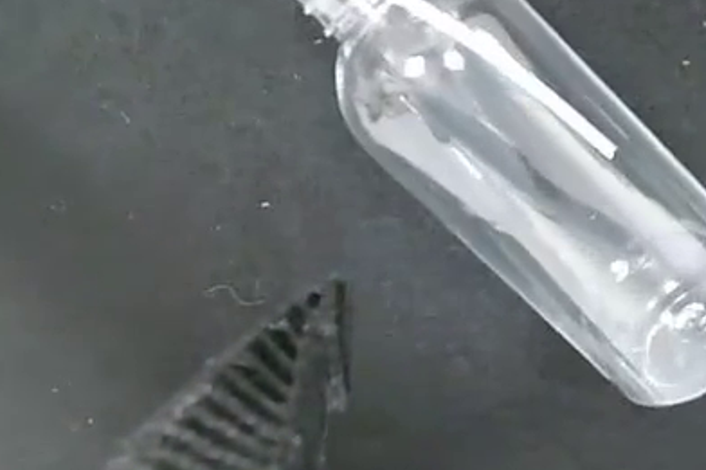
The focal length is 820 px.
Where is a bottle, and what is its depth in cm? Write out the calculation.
Position in the image: (465, 96)
Edge pixels: (454, 231), (603, 82)
Span in pixels = √((603 − 454)² + (231 − 82)²) = 211 px
Actual span ≈ 4.9 cm
Distance = focal length × actual span ÷ span in pixels = 820 × 4.9 ÷ 211 = 19.0 cm
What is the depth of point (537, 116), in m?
0.175
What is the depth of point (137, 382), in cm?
22.7
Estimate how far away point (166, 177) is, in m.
0.197
